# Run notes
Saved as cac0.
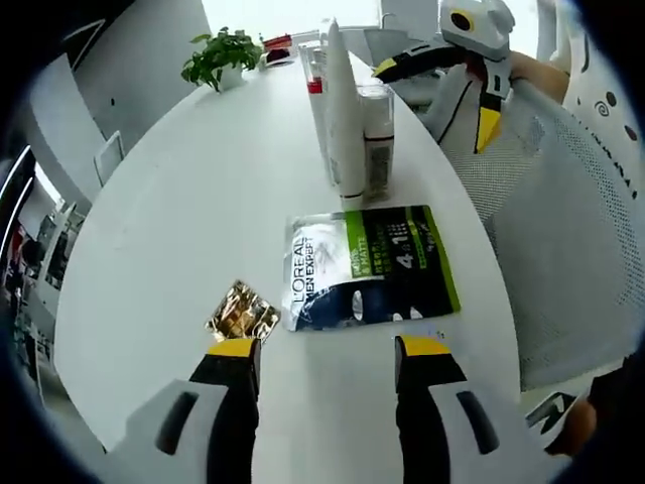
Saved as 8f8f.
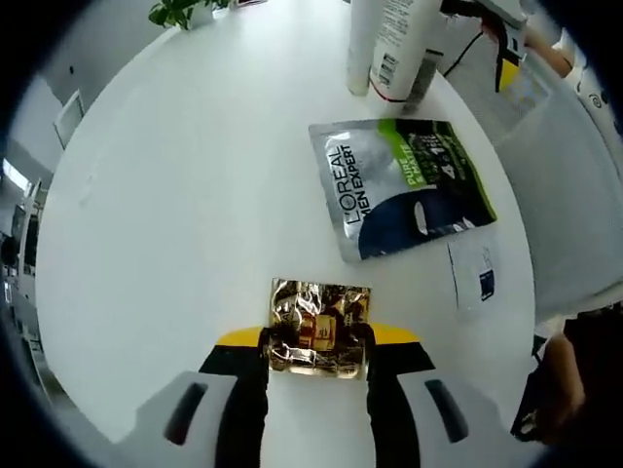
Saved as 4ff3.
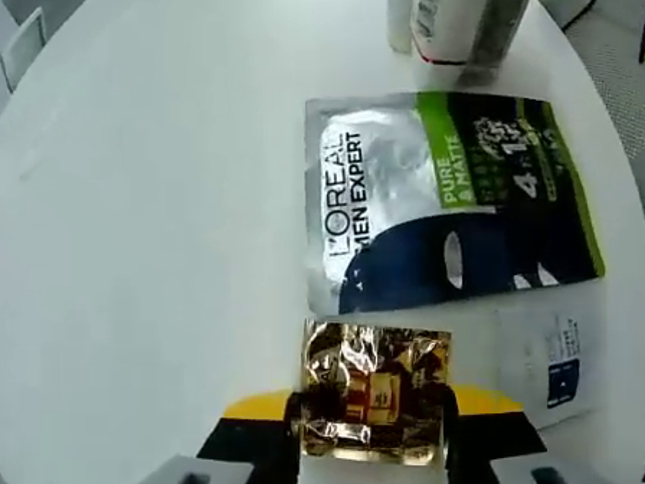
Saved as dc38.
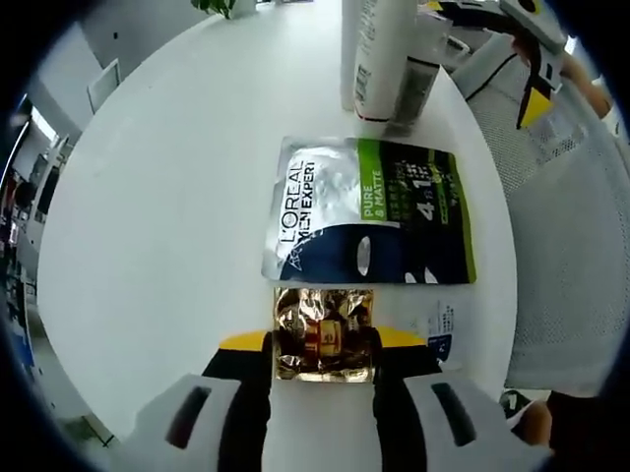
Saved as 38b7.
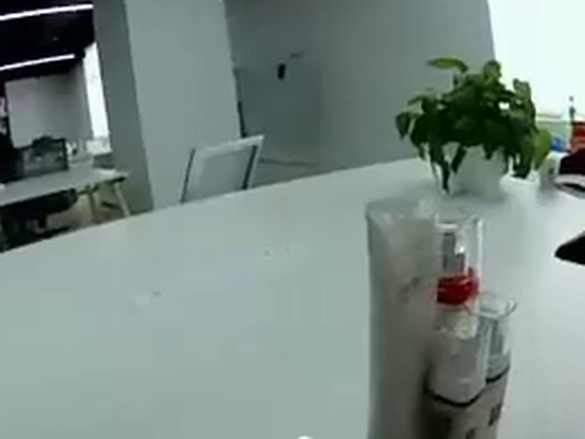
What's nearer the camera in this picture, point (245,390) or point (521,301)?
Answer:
point (245,390)
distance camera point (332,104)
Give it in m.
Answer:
about 3.323 m
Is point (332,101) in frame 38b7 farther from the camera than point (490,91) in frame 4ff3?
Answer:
yes
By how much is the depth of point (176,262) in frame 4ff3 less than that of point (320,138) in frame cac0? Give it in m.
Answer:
0.053 m
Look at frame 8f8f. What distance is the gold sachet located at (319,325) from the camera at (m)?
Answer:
about 0.114 m
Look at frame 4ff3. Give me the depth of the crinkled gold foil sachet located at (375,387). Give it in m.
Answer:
about 0.110 m
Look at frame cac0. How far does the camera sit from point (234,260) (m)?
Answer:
about 0.216 m
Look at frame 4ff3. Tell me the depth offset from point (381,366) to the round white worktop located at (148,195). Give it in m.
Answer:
about 0.055 m
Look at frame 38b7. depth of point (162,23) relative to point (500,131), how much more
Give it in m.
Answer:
about 1.799 m
